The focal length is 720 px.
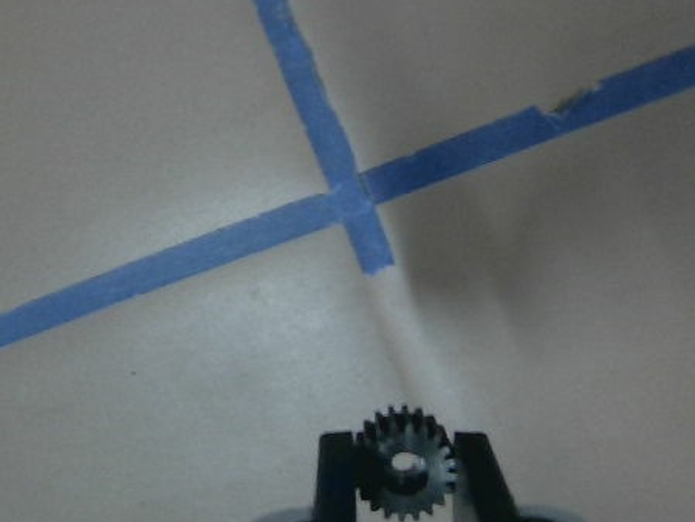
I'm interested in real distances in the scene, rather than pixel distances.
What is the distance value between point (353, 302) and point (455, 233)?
0.116ft

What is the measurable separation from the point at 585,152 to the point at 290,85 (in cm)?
8.0

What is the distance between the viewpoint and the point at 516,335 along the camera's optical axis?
0.203m

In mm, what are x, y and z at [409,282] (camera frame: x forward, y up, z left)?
(203, -6, -17)

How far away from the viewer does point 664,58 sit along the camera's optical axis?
179mm

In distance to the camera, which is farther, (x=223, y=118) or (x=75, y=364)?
(x=75, y=364)

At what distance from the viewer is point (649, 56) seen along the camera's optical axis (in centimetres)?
17.9

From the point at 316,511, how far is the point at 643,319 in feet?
0.374

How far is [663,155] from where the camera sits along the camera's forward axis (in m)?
0.185

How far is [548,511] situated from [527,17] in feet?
0.462

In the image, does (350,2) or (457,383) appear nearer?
(350,2)

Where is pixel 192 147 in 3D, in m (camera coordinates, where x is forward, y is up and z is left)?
(0.200, 0.032, 0.043)

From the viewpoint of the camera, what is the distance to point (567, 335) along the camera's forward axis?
0.201 meters

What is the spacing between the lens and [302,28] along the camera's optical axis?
0.188m

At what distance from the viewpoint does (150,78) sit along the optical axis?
19.6 cm

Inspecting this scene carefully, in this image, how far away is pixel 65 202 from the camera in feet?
0.686

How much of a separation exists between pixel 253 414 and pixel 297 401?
0.58 inches

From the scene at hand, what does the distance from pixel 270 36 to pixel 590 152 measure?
90mm

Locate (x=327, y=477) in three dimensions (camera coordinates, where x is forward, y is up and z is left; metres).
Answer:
(0.139, -0.041, 0.004)

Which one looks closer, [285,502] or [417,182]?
[417,182]

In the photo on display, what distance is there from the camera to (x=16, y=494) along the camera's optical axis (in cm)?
23.9
